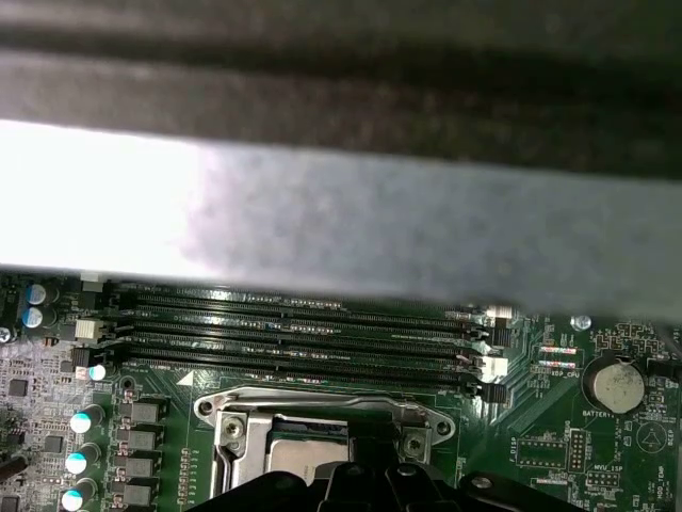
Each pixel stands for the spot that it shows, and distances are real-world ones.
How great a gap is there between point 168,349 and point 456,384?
0.114 m

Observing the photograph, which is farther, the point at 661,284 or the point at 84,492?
the point at 84,492

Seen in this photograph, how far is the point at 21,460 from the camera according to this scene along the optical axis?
16.3cm

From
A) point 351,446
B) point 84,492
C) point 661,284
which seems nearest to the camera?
point 661,284

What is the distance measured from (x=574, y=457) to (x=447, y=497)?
0.343 ft

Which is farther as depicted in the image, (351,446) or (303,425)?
(303,425)

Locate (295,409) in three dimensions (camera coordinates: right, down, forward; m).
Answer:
(-0.018, 0.057, 0.164)

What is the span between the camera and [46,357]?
0.166 metres

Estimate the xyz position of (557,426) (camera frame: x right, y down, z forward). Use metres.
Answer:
(0.087, 0.066, 0.167)

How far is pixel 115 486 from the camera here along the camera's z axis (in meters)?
0.164

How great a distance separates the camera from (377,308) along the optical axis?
0.165 m

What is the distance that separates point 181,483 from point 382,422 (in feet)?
0.271

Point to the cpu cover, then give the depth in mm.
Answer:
(320, 410), 164 mm

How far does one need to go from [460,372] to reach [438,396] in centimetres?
1.3

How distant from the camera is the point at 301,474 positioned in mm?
158

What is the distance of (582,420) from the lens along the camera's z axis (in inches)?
6.60

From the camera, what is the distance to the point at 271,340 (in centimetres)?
16.5

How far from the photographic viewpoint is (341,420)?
0.163 meters
